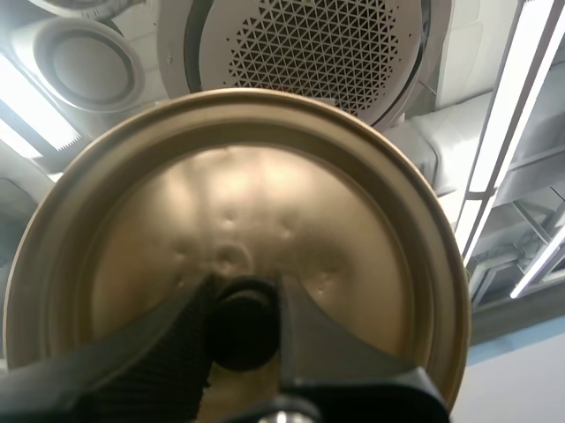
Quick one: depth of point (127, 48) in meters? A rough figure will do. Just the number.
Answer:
1.1
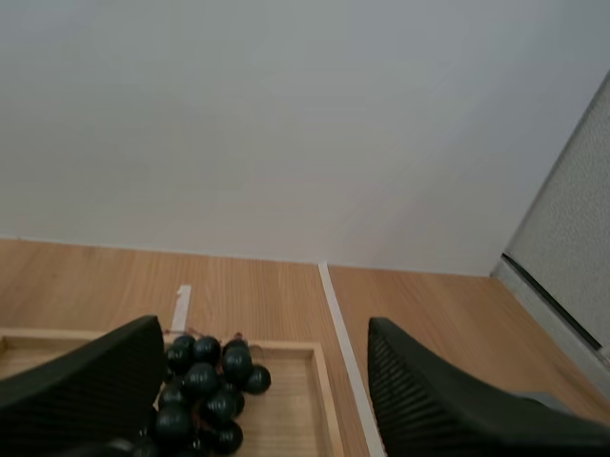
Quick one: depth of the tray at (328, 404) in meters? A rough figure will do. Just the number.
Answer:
0.3
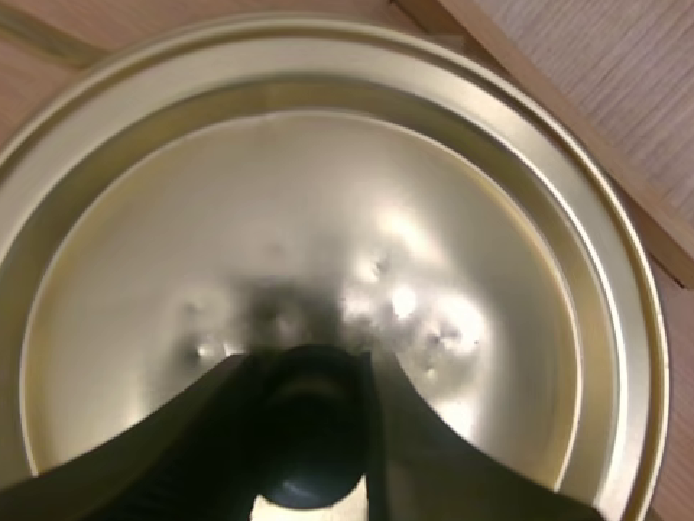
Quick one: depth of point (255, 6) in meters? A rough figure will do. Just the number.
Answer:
0.2
